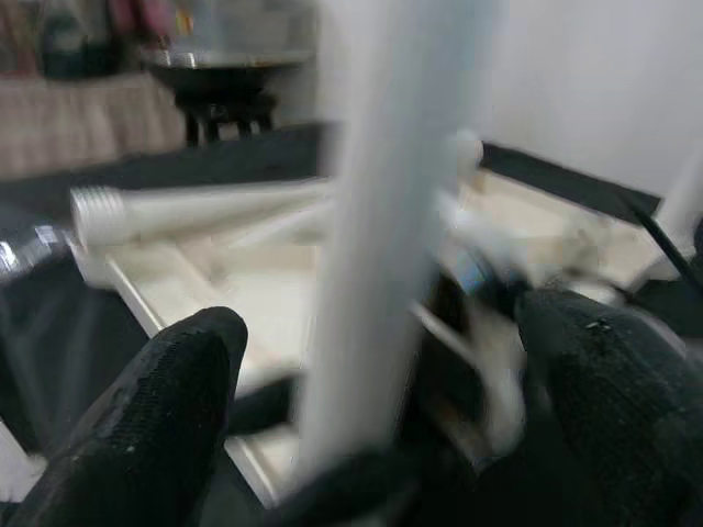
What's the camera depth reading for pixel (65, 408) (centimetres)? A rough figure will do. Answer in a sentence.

Relative to the camera, pixel (65, 408) sits at a depth of 29 centimetres.

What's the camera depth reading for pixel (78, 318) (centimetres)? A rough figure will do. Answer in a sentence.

Relative to the camera, pixel (78, 318) sits at a depth of 35 centimetres.

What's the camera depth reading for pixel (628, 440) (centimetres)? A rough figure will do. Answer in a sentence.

Relative to the camera, pixel (628, 440) sits at a depth of 6 centimetres.

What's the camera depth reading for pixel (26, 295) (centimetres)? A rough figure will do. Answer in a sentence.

Relative to the camera, pixel (26, 295) sits at a depth of 37 centimetres.

